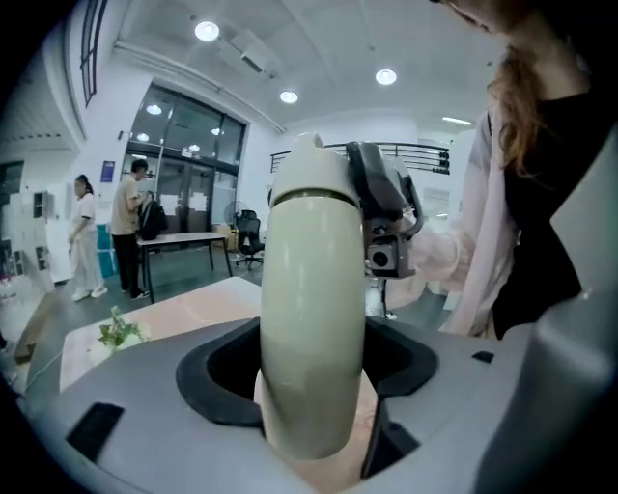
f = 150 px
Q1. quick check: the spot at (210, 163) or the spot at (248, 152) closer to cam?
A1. The spot at (210, 163)

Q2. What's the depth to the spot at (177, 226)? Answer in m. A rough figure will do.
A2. 3.2 m

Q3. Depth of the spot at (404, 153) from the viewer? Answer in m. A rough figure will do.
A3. 3.2 m

